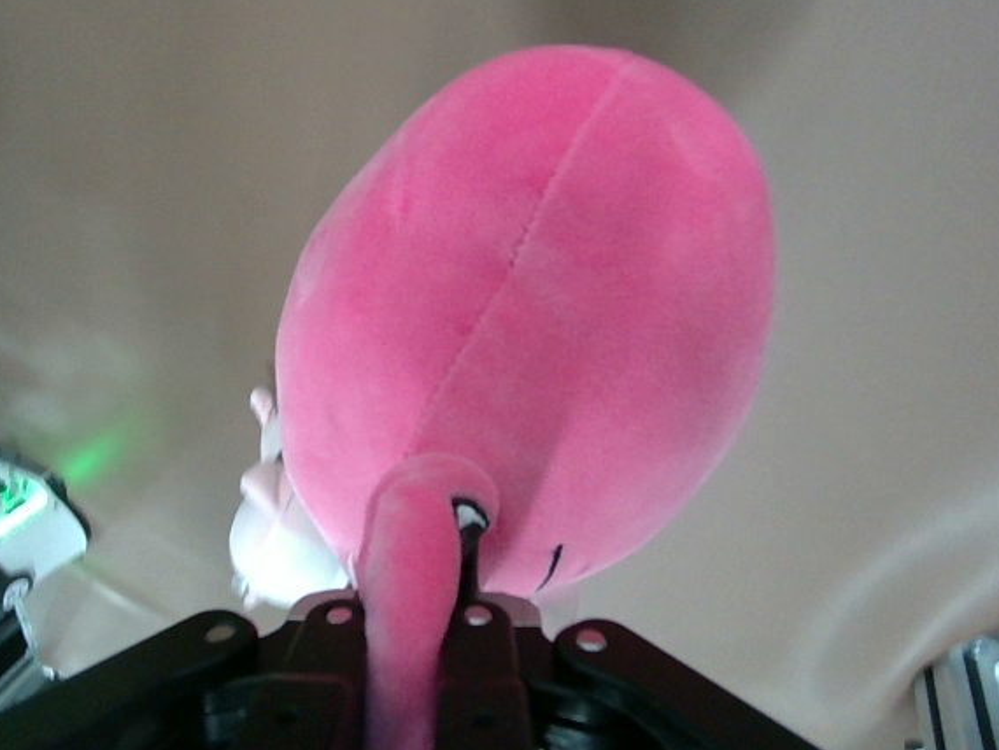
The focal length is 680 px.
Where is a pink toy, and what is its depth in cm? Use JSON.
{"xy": [524, 318], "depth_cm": 15.1}
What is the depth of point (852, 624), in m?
0.52
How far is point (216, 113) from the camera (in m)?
0.50
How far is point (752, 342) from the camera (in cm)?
17.7
